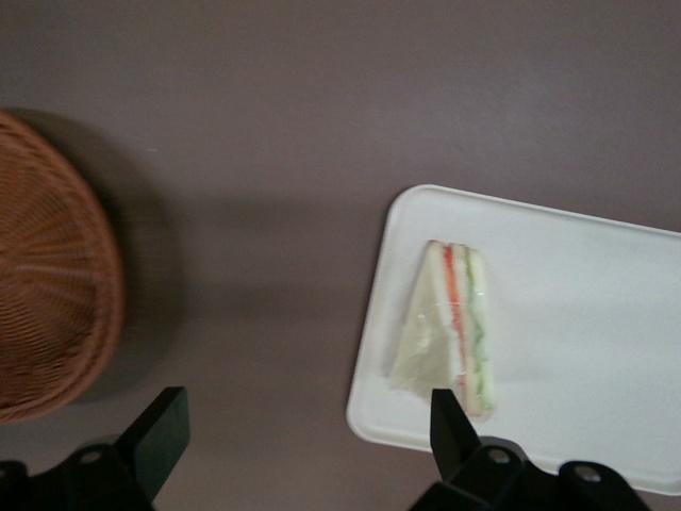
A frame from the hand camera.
Operator: Advance the TCP 37cm along its approach direction: would it remain short of the basket at (48, 287)? Write 1 for yes and 0 for no.
Robot: 0
Operator: In which lateral direction, left or right, does the basket at (48, 287) sit relative to the gripper?
Robot: left
Operator: how much further does the gripper need to advance to be level with the tray at (596, 319)
Report lengths in cm.
Robot: 22.6cm
Operator: is the tray at (596, 319) left of the jaws
Write 1 for yes and 0 for no.
Robot: 0
